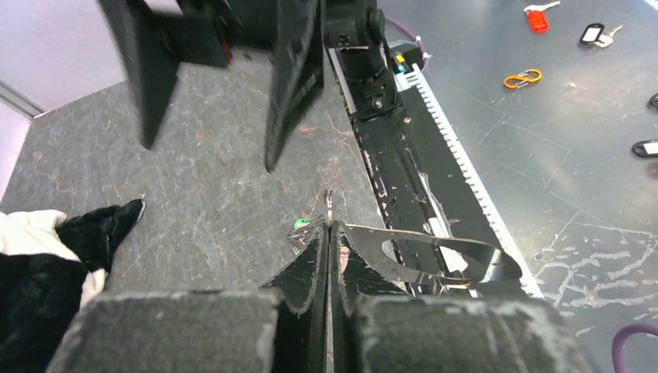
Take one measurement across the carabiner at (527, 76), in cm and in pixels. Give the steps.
True size ≈ 5.3 cm
Endpoints: (504, 84), (541, 72)
Size in pixels = √((541 − 504)² + (84 − 72)²) = 39 px
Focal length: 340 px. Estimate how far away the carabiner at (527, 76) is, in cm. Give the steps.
Distance = focal length × true size / size in pixels = 340 × 5.3 / 39 = 46.2 cm
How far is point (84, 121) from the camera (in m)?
0.723
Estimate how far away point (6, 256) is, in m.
0.395
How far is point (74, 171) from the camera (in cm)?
64.8
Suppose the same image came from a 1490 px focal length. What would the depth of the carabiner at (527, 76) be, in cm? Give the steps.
Distance = focal length × true size / size in pixels = 1490 × 5.3 / 39 = 202.5 cm
